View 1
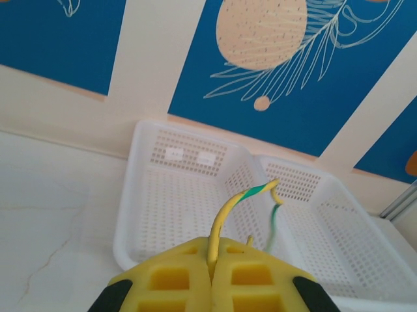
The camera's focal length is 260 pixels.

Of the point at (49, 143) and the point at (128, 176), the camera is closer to the point at (128, 176).
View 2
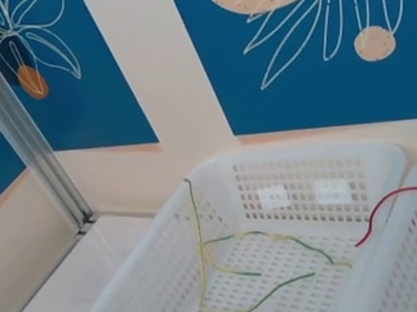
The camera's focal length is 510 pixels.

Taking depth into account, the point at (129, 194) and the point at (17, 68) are 27 centimeters apart.
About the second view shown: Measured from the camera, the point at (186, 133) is 70 centimeters away.
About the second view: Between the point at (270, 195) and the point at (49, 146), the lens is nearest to the point at (270, 195).
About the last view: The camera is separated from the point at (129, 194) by 85 centimeters.
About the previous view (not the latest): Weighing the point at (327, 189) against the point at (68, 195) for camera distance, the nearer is the point at (68, 195).
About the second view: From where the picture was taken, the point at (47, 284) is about 78 centimeters away.
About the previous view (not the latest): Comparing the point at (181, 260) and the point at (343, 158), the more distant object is the point at (343, 158).
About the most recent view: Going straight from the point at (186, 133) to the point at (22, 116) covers 32 centimeters.
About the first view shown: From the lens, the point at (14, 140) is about 50 centimeters away.
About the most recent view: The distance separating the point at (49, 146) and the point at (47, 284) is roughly 24 centimeters.
